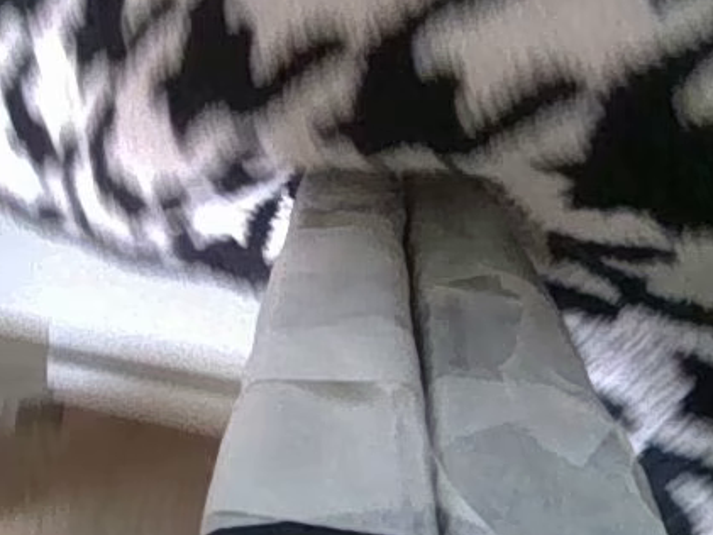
Estimate depth: the spot at pixel (x=5, y=485).

Looks like 37.4 in.

What is the depth value of the spot at pixel (x=43, y=359)?

Somewhere near 33.5 in.

Figure out whether the spot at pixel (x=70, y=131) or the spot at pixel (x=16, y=527) is nearer the camera.

The spot at pixel (x=70, y=131), it seems.

What distance is the spot at pixel (x=27, y=104) from the camera at?

I'd say 6.0 in.

Give the 3D distance separating the spot at pixel (x=16, y=527) and the spot at pixel (x=43, y=359).

7.4 in

